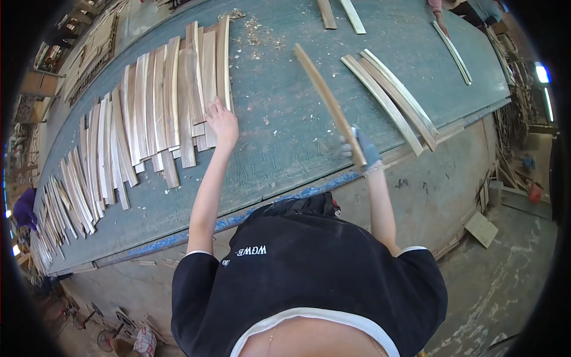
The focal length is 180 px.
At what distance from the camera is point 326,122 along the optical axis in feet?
1.73

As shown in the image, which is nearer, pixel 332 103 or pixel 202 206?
pixel 202 206

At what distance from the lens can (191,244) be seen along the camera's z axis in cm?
28.5

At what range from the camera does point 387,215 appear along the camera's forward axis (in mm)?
368

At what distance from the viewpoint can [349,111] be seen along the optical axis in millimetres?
527

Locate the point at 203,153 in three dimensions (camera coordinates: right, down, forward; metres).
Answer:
(-0.253, -0.081, 0.518)

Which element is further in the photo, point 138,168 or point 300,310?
point 138,168

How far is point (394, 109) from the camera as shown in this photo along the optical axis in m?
0.49

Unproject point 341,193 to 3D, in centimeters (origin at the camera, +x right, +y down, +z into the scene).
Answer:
(44.0, 10.2, 139.3)

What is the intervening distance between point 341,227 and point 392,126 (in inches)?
19.04

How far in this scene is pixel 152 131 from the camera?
46.3 cm

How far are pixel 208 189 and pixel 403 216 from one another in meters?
1.73

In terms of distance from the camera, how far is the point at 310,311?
13.0cm

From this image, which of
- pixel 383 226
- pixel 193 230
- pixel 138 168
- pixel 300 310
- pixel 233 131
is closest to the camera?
pixel 300 310

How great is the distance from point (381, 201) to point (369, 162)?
9.7 cm

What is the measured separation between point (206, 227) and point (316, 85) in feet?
1.46

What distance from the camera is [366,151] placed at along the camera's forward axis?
0.41 metres

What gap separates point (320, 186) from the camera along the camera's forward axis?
568 mm

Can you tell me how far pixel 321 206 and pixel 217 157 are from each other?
280 mm

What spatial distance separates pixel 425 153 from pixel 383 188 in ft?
5.10

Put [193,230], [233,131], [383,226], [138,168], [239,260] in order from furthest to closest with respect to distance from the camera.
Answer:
[138,168]
[233,131]
[383,226]
[193,230]
[239,260]

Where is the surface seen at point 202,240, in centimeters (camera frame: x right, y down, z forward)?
(-14.9, 10.8, 29.1)

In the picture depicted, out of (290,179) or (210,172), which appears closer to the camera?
(210,172)
